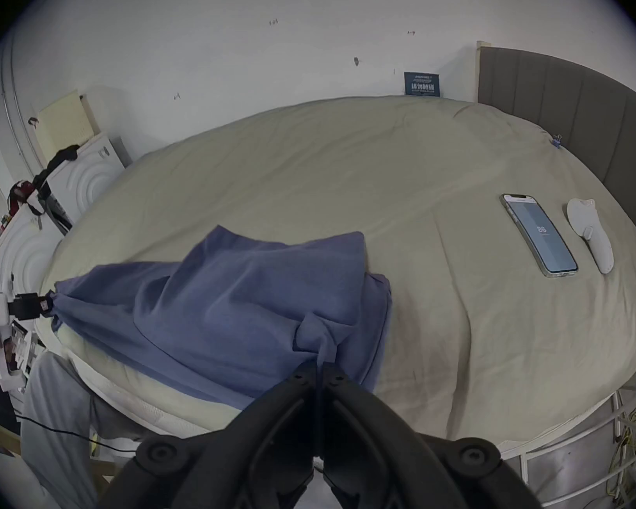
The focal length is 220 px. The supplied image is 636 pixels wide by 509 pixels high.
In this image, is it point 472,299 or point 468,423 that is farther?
point 472,299

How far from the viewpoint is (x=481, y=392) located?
0.11 metres

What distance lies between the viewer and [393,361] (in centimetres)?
14.5

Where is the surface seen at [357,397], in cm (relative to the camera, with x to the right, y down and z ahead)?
(1.4, 5.3, 7.0)

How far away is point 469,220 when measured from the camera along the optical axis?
225 millimetres

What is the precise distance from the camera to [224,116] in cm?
100.3

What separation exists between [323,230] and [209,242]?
131 millimetres

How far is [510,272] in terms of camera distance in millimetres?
170

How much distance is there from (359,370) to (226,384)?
0.339 ft

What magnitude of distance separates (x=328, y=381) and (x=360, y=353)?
6.3cm

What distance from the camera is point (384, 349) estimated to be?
149 millimetres

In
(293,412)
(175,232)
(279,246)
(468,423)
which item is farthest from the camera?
(175,232)

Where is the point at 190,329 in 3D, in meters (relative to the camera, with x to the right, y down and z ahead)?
(-0.112, 0.064, 0.168)

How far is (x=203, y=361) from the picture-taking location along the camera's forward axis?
15.5 centimetres

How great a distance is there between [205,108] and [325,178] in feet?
3.74

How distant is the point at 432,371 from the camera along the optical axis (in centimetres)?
13.4

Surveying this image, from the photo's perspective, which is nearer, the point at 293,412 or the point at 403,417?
the point at 293,412

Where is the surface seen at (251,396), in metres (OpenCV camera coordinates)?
(-0.051, 0.105, 0.138)

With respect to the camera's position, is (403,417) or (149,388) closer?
(403,417)

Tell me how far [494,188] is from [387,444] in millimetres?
360

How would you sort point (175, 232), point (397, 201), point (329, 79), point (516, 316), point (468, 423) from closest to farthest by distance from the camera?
point (468, 423) → point (516, 316) → point (397, 201) → point (175, 232) → point (329, 79)

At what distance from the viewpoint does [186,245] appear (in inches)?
10.96

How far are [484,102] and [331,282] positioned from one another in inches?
44.34
